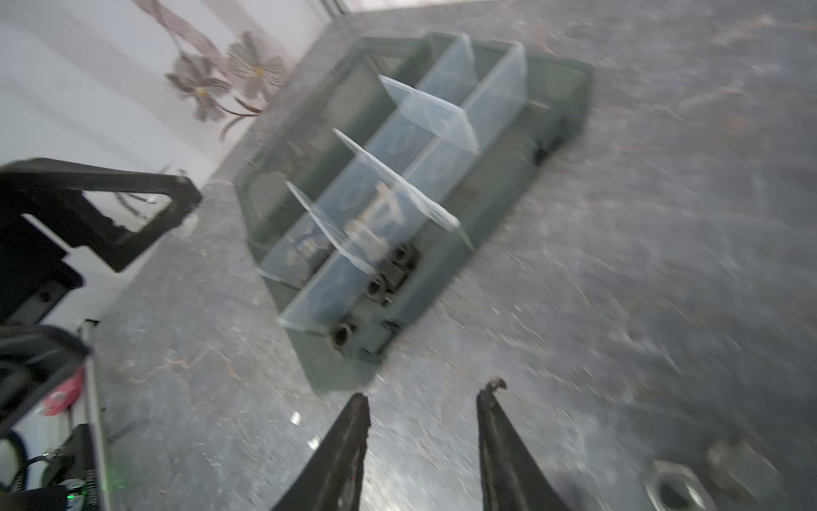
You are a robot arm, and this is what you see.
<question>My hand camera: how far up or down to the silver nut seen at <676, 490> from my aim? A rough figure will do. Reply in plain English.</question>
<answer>The up/down move of the end effector in its own frame that lines it up with the silver nut seen at <676, 490> is 8 centimeters down.</answer>
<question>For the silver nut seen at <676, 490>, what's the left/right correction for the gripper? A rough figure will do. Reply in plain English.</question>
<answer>The lateral move that lines the hand up with the silver nut seen at <676, 490> is 13 centimeters right.</answer>
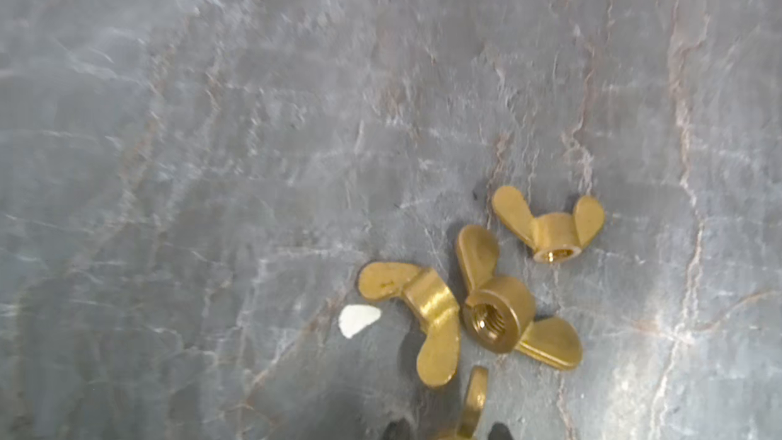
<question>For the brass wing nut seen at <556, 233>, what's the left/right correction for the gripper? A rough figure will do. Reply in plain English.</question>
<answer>The lateral move that lines the hand up with the brass wing nut seen at <556, 233> is 3 centimeters right.</answer>
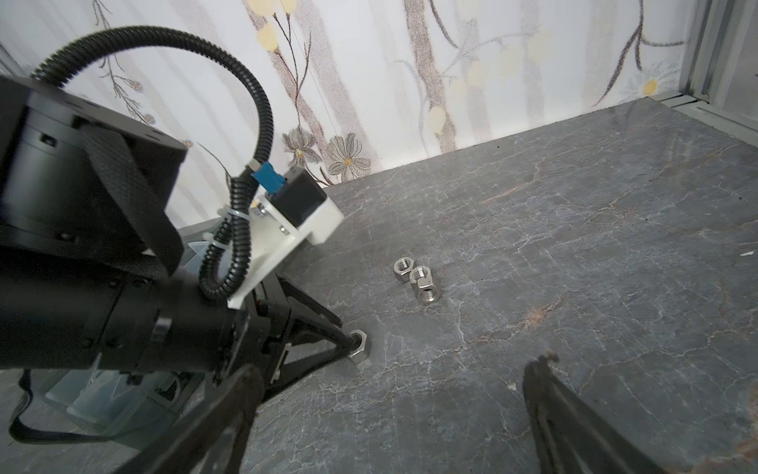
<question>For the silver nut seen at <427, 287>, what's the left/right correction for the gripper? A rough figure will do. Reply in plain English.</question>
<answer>The lateral move that lines the hand up with the silver nut seen at <427, 287> is 4 centimeters right.</answer>
